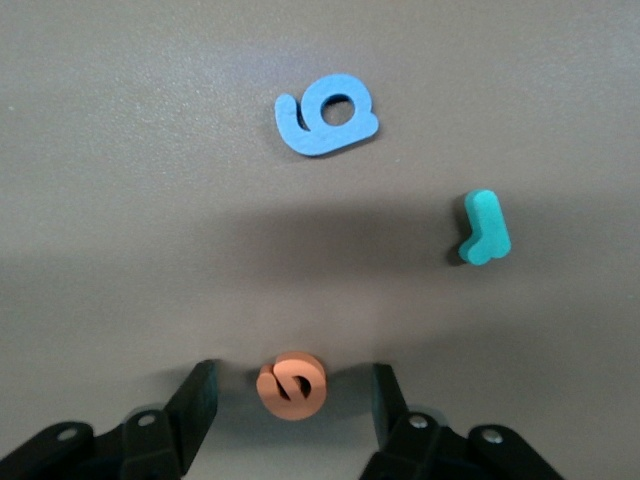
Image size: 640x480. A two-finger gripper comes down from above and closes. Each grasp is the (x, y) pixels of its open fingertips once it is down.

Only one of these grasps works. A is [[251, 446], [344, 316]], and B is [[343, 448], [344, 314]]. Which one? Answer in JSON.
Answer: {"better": "A", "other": "slips"}

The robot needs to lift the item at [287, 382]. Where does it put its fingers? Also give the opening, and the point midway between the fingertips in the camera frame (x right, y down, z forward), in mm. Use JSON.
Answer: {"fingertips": [[231, 375], [352, 388]], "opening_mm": 48, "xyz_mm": [-12, 55, 152]}

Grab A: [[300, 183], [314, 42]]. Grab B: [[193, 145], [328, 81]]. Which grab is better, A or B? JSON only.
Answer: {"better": "A", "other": "finger_hits_object"}

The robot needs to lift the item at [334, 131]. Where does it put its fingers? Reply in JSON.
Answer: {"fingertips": [[301, 52], [345, 181]]}

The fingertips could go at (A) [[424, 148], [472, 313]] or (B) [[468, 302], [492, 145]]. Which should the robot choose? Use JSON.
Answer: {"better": "B", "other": "slips"}

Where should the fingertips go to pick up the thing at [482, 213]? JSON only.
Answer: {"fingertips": [[433, 221], [532, 231]]}

